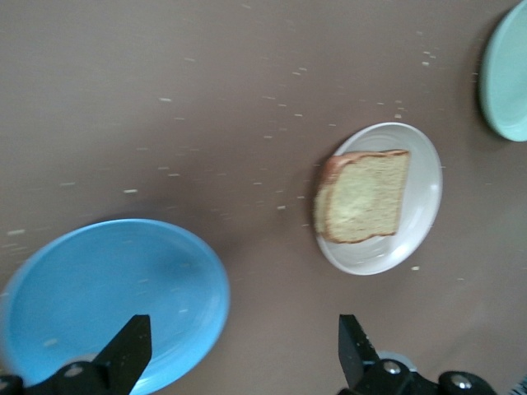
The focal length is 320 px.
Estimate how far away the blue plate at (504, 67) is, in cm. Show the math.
True size ≈ 15.1 cm
Edge pixels: (503, 20), (503, 135)
Size in the image = 135 − 20 = 115 px
Depth = focal length × true size / size in the image = 320 × 15.1 / 115 = 42.0 cm
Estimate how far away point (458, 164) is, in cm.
47.5
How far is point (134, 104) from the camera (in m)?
0.291
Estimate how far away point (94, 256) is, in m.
0.299
